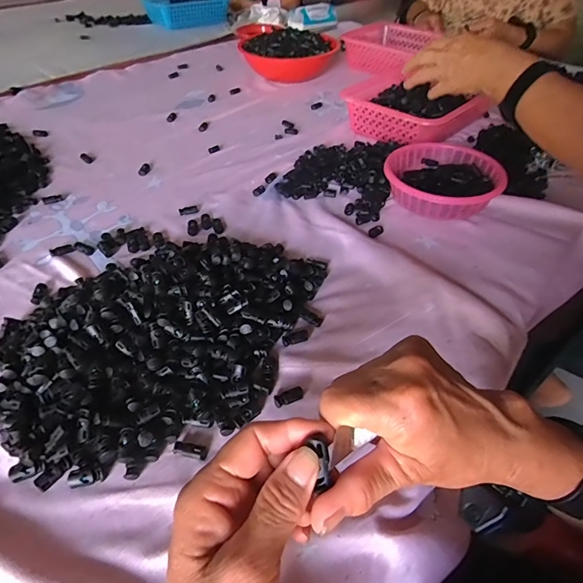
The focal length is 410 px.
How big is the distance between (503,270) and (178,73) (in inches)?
35.29

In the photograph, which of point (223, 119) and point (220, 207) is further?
point (223, 119)

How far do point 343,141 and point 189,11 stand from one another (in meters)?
0.994

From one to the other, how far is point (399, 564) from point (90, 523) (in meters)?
0.233

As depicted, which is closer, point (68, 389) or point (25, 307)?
point (68, 389)

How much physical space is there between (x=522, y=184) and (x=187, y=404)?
60.8 cm

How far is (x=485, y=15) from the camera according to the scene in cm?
111.0

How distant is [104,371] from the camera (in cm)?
37.3

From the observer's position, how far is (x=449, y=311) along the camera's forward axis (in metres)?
0.455

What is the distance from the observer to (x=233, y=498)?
20.7 cm

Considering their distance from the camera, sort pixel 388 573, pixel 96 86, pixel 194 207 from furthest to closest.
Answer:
pixel 96 86, pixel 194 207, pixel 388 573

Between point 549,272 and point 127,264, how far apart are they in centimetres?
56.3

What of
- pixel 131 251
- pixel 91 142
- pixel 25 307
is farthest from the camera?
pixel 91 142

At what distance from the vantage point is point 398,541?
0.988 ft

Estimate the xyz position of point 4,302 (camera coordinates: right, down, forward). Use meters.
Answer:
(-0.335, 0.012, 0.470)

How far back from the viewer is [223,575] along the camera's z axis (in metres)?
0.177

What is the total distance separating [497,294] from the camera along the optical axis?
0.474 meters

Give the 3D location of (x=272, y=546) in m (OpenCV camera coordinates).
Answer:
(-0.008, 0.116, 0.187)

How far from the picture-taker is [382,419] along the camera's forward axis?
0.701ft

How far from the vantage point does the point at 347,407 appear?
0.218 m

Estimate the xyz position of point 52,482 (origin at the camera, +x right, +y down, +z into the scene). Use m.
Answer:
(-0.193, 0.154, 0.329)

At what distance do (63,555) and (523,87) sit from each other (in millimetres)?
636

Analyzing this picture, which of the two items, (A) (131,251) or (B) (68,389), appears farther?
(A) (131,251)
